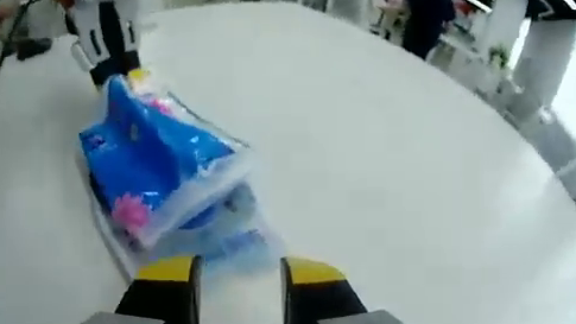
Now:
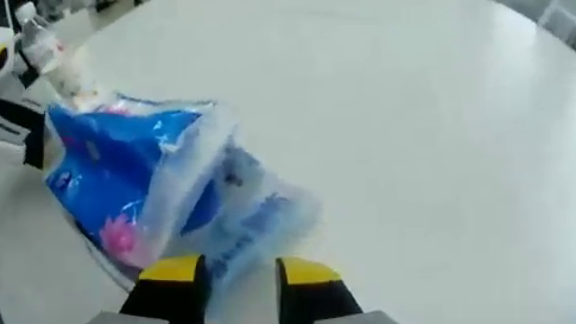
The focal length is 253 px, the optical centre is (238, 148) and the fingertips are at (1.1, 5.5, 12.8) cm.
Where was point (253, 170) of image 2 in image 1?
[248, 204]
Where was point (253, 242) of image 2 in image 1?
[225, 258]
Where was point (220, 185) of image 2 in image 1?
[219, 206]
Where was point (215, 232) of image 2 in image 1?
[202, 237]
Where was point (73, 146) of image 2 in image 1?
[117, 120]
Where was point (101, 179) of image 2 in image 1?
[131, 158]
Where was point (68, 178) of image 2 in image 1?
[101, 141]
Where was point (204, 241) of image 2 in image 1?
[190, 240]
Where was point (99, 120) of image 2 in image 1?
[150, 112]
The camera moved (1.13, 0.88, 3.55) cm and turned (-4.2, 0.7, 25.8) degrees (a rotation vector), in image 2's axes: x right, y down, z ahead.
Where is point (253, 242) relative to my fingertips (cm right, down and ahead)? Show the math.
In image 1: (225, 258)
Lens distortion: too large to triangulate
Estimated depth ≈ 13.5 cm
Right of the camera ≈ 0.9 cm
Down from the camera ≈ 5.3 cm
From the fingertips = (right, down, depth) - fingertips = (0.9, 5.3, 13.5) - (1.1, 5.5, 12.8) = (-0.2, -0.2, 0.7) cm
Would the fingertips close on that exact spot? maybe
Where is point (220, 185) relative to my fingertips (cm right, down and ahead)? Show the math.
In image 1: (219, 206)
Lens distortion: small
With the camera's turn undone = (219, 206) rotated by (4.2, -0.7, -25.8) degrees = (239, 190)
Shift in x = 239 - 220 = 19 px
Pixels from centre = 239 - 238 = 1 px
Depth = (focal length · move right - pixels from centre · move ahead) / shift = (253 · 1.13 - 1 · 3.55) / 19 = (285.89 - 3.55) / 19 = 282.34 / 19 = 14.9 cm
Right of the camera = (x - centre x) · depth / focal length = (220 - 238) · 14.9 / 253 = -1.1 cm
Down from the camera = (y - centre y) · depth / focal length = (185 - 148) · 14.9 / 253 = 2.2 cm
From the fingertips = (right, down, depth) - fingertips = (-1.1, 2.2, 14.9) - (1.1, 5.5, 12.8) = (-2.2, -3.3, 2.1) cm
Would the fingertips close on that exact spot? no
